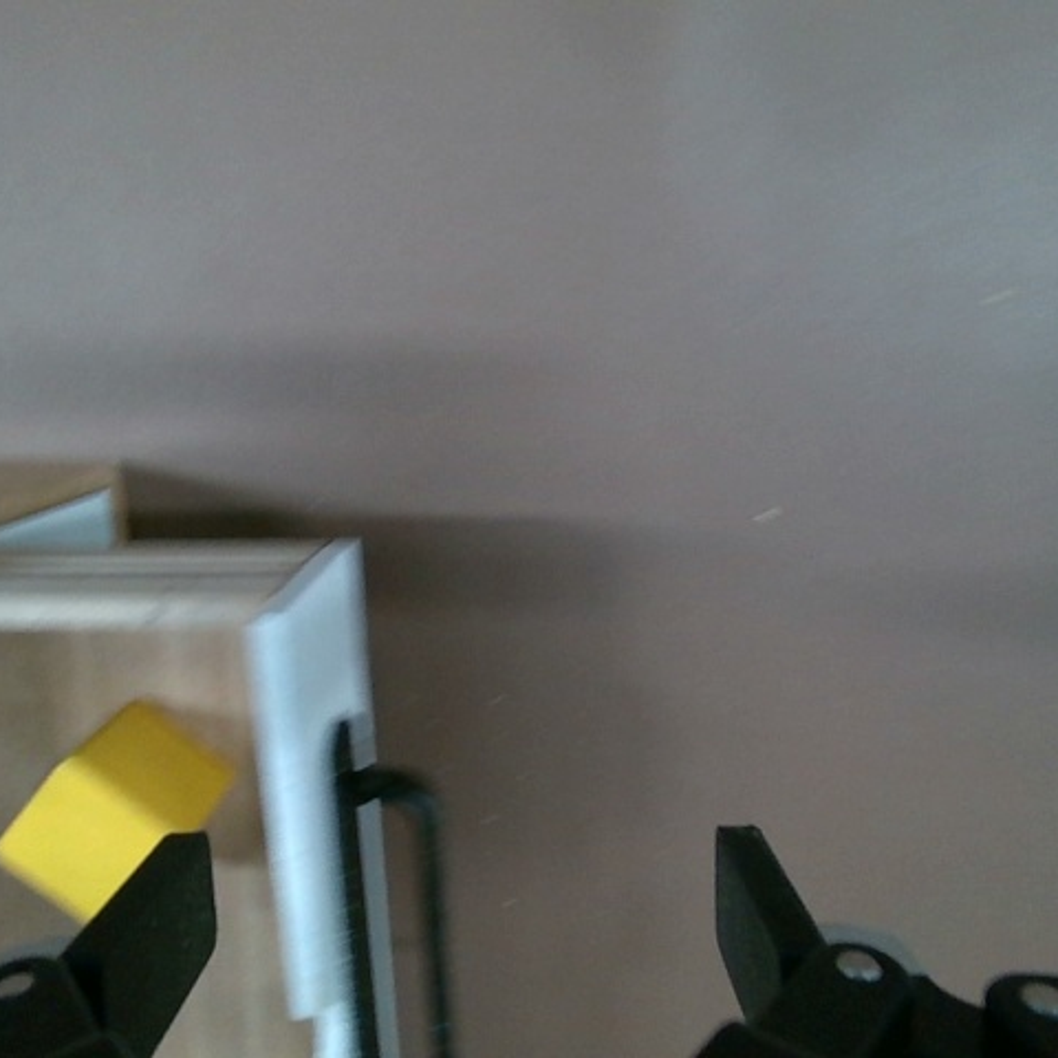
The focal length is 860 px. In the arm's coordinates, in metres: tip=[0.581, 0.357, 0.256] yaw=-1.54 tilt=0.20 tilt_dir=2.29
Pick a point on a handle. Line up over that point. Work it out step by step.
Handle: at (426, 880)
Going straight down, the gripper lands at: (575, 529)
Gap right in the image ≈ -0.041 m
Gap up in the image ≈ -0.094 m
Image right, in the arm's axes = (cos(yaw), sin(yaw)) = (cos(-1.54), sin(-1.54)) = (0.031, -1.000)
Image up, in the arm's axes = (-sin(yaw), cos(yaw)) = (1.000, 0.031)
Move = gap right × image right + gap up × image up = -0.041 × (0.031, -1.000) + (-0.094) × (1.000, 0.031) = (-0.095, 0.038) m
Goal = tip + move = (0.581, 0.357) + (-0.095, 0.038) = (0.486, 0.395) m
Distance to move = √((-0.095)² + 0.038²) = 0.102 m
Lined up to begin with (within 0.02 m)? 0.102 ≥ 0.02, so no
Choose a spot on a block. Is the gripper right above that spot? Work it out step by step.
Block: at (106, 812)
Going straight down, the gripper lands at: (575, 529)
Gap right in the image ≈ -0.149 m
Gap up in the image ≈ -0.065 m
Image right, in the arm's axes = (cos(yaw), sin(yaw)) = (cos(-1.54), sin(-1.54)) = (0.031, -1.000)
Image up, in the arm's axes = (-sin(yaw), cos(yaw)) = (1.000, 0.031)
Move = gap right × image right + gap up × image up = -0.149 × (0.031, -1.000) + (-0.065) × (1.000, 0.031) = (-0.070, 0.147) m
Goal = tip + move = (0.581, 0.357) + (-0.070, 0.147) = (0.511, 0.504) m
Distance to move = √((-0.070)² + 0.147²) = 0.163 m
Lined up (within 0.02 m)? 0.163 ≥ 0.02, so no
